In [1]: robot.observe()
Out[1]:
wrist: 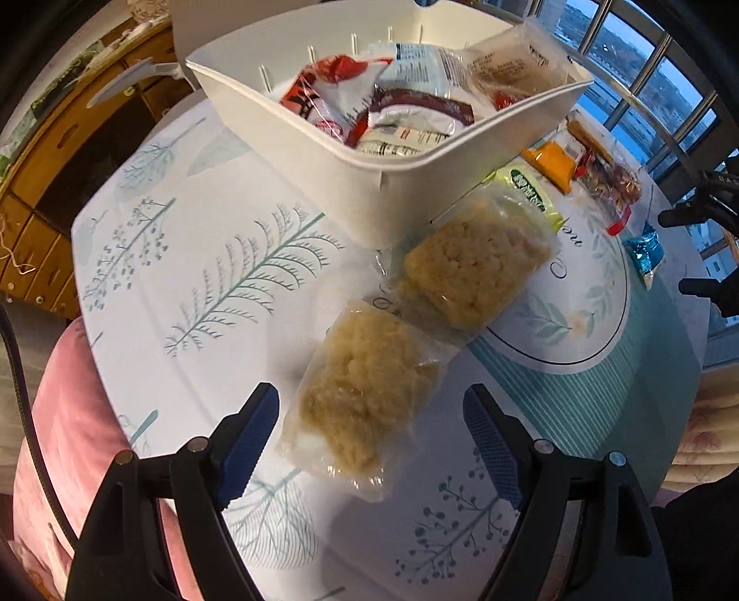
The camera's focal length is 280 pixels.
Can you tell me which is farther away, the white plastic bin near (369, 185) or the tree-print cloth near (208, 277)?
The tree-print cloth.
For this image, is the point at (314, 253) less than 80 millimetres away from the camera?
No.
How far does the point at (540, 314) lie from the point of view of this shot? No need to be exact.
164 millimetres.
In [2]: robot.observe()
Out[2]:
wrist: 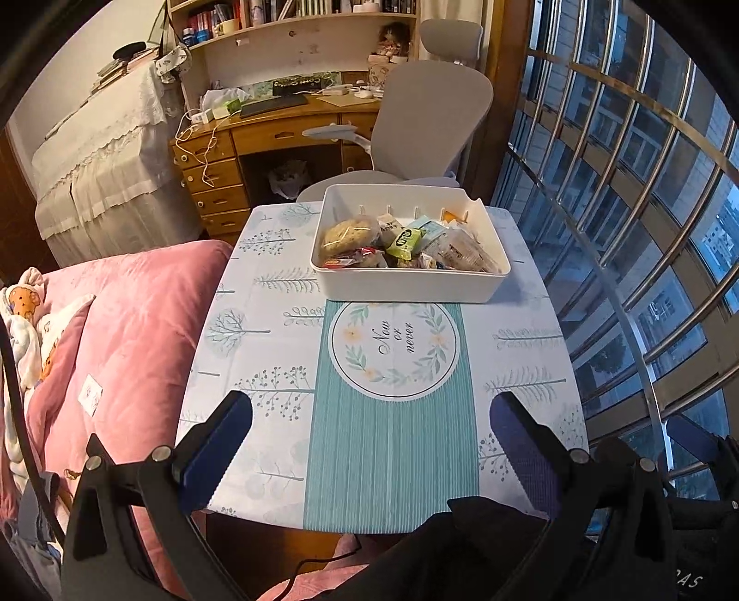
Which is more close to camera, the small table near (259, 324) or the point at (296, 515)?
The point at (296, 515).
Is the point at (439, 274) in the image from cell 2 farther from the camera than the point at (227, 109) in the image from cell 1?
Yes.
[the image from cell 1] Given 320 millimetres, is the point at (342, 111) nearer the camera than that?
Yes.
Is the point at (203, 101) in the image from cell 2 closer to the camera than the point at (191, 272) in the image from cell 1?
No.
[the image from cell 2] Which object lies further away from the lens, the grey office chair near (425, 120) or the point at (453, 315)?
The grey office chair near (425, 120).
